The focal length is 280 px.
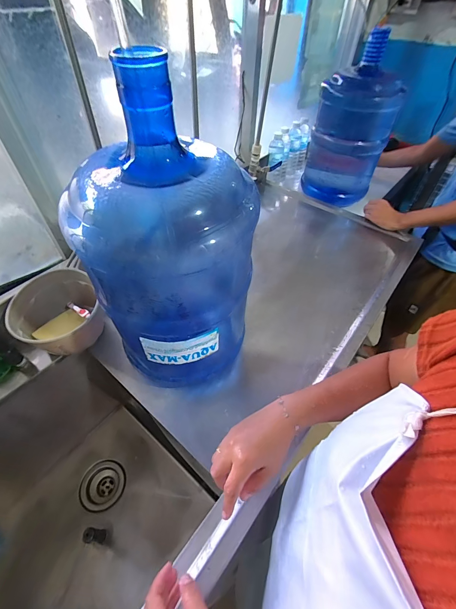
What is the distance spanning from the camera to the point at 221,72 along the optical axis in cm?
77.7

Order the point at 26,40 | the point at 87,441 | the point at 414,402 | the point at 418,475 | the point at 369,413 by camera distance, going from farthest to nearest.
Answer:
the point at 87,441 > the point at 26,40 > the point at 369,413 > the point at 414,402 > the point at 418,475

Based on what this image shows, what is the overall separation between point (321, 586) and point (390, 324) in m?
1.053

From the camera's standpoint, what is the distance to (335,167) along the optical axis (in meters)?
1.100

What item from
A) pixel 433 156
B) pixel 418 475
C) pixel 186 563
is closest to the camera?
pixel 418 475

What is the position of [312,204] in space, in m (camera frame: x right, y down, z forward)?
(0.300, -0.355, 0.995)

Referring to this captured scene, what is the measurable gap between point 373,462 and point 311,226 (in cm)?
81.8

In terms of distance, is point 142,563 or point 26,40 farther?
point 142,563

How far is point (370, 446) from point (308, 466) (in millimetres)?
137

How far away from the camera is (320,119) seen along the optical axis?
36.55 inches

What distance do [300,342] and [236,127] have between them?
73.3cm

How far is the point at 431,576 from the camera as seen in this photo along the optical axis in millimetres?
170

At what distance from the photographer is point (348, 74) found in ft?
2.668

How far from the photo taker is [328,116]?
0.893m

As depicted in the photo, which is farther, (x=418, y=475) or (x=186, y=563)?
(x=186, y=563)

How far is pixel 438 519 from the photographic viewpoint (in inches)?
7.12

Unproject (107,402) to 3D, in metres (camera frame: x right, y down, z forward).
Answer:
(-0.371, 0.302, 0.865)

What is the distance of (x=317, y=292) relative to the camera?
0.750 m

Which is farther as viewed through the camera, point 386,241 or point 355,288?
point 386,241

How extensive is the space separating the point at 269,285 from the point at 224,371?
0.297 m

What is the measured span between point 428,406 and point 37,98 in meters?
0.768

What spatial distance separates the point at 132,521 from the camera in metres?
0.715

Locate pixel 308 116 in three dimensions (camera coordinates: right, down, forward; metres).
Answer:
(0.331, -0.766, 1.145)
